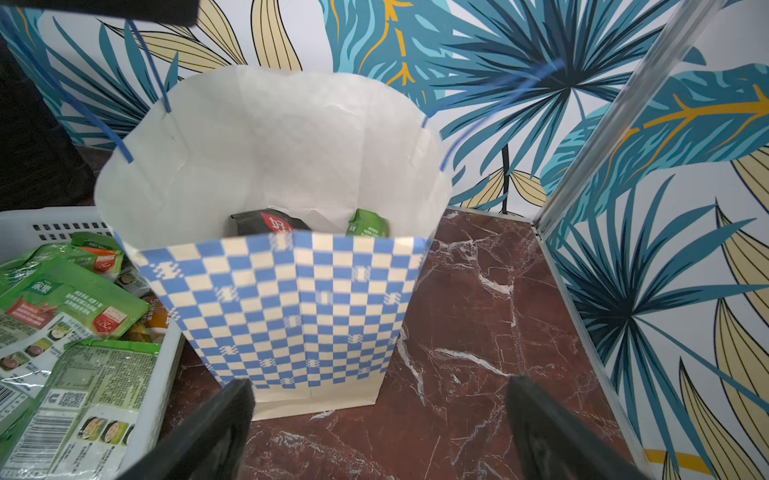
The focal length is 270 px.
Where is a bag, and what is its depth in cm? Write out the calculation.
Pixel: (286, 305)
Edges: (101, 171), (413, 286)
Apparent span = √((413 − 101)² + (286 − 171)²) = 333 px
Real span ≈ 21.1 cm
Distance = focal length × real span ÷ apparent span = 270 × 21.1 ÷ 333 = 17.1 cm
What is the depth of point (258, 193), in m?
0.413
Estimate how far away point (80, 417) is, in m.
0.258
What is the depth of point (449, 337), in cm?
42.5
